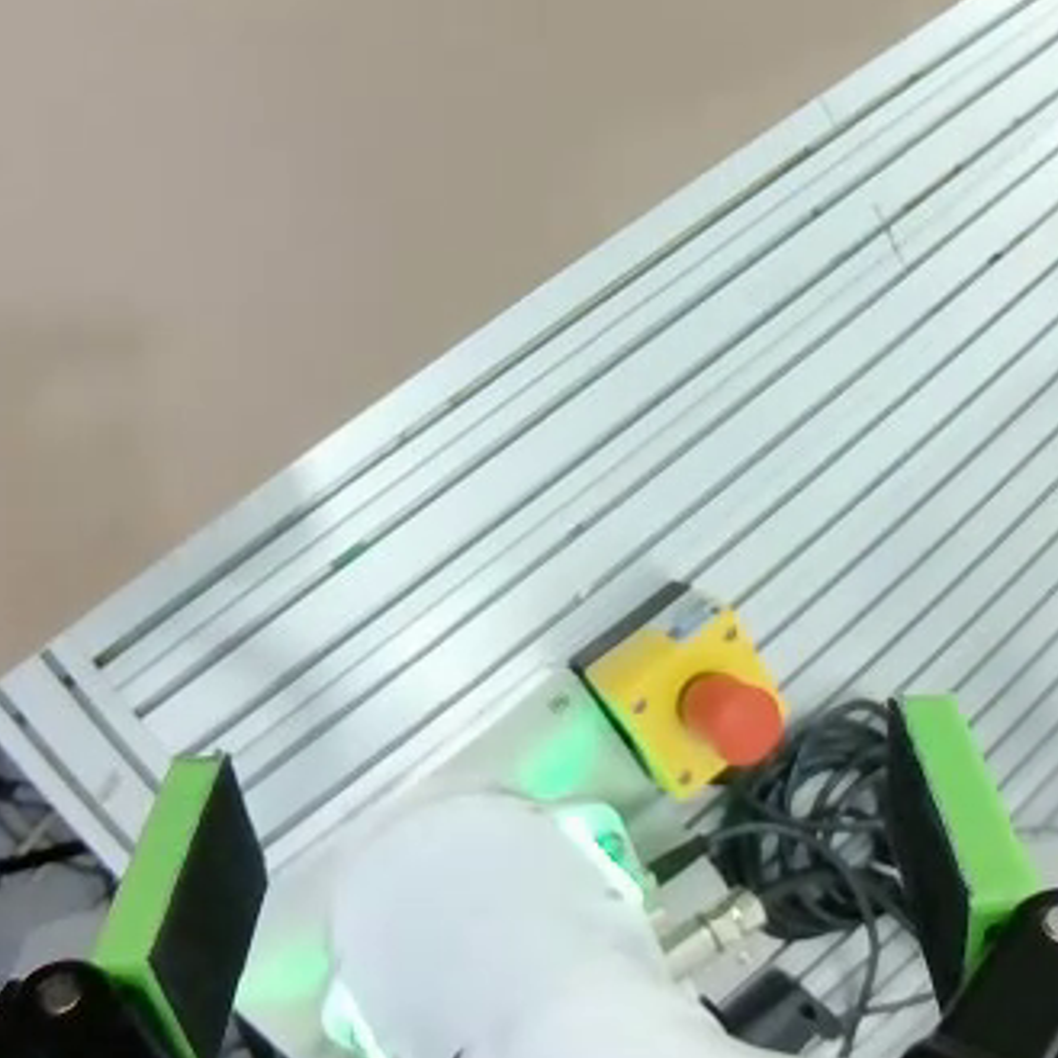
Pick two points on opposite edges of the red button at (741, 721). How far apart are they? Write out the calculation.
Actual size ≈ 4.9 cm
Opposite edges: (696, 680), (772, 749)
Size in pixels = √((772 - 696)² + (749 - 680)²) = 103 px
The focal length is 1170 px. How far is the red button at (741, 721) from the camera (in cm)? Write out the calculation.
Depth = focal length × actual size / size in pixels = 1170 × 4.9 / 103 = 55.7 cm
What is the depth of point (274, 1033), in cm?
53.1
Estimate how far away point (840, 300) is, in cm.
63.2
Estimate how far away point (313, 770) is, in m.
0.545
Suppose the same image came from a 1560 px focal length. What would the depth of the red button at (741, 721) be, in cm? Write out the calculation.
Depth = focal length × actual size / size in pixels = 1560 × 4.9 / 103 = 74.2 cm
